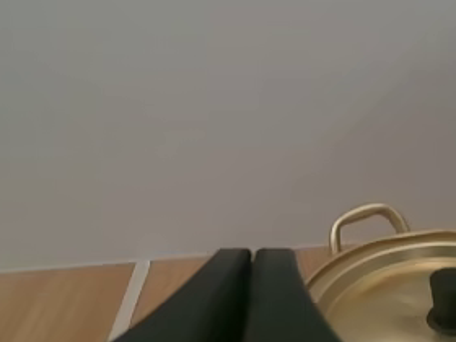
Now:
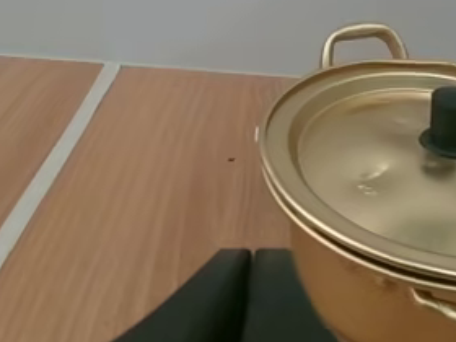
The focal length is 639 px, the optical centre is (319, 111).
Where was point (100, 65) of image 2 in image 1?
[132, 265]
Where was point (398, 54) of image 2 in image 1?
[400, 228]
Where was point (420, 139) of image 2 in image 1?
[428, 320]
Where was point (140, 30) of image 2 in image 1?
[166, 226]
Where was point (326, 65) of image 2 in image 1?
[335, 252]
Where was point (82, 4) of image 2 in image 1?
[110, 212]
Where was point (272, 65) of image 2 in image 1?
[290, 239]
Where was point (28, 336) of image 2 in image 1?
out of view
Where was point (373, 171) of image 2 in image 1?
out of view
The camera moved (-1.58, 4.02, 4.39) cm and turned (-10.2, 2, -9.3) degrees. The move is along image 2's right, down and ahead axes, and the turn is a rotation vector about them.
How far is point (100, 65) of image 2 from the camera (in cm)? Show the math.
In image 1: (132, 265)
Lens distortion: small
Without the rotation = (132, 265) rotated by (10.2, -2, 9.3) degrees = (99, 117)
Disparity in y = 117 - 65 = 52 px
Pixels from centre = 117 - 111 = 6 px
Depth = (focal length · move down - pixels from centre · move ahead) / disparity = (639 · 4.02 - 6 · 4.39) / 52 = (2568.78 - 26.34) / 52 = 2542.44 / 52 = 48.9 cm
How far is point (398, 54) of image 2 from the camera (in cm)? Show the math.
In image 1: (400, 228)
Lens distortion: small
Without the rotation = (400, 228) rotated by (10.2, -2, 9.3) degrees = (366, 123)
Disparity in y = 123 - 54 = 69 px
Pixels from centre = 123 - 111 = 12 px
Depth = (focal length · move down - pixels from centre · move ahead) / disparity = (639 · 4.02 - 12 · 4.39) / 69 = (2568.78 - 52.68) / 69 = 2516.1 / 69 = 36.5 cm
